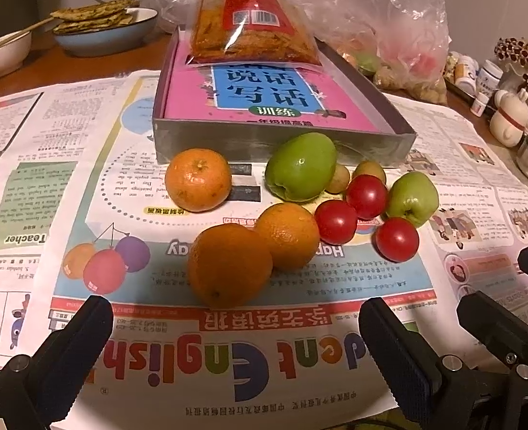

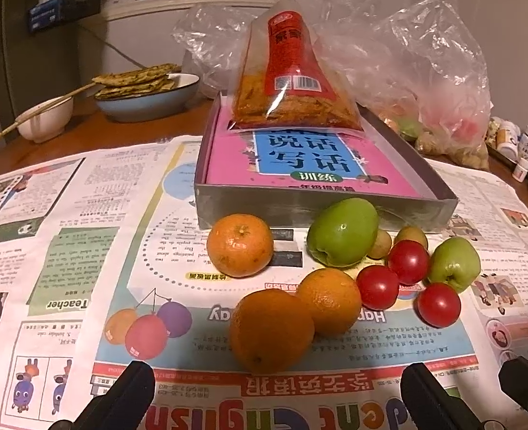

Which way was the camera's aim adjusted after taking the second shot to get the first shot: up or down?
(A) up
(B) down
(B)
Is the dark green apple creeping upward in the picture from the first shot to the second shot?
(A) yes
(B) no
(B)
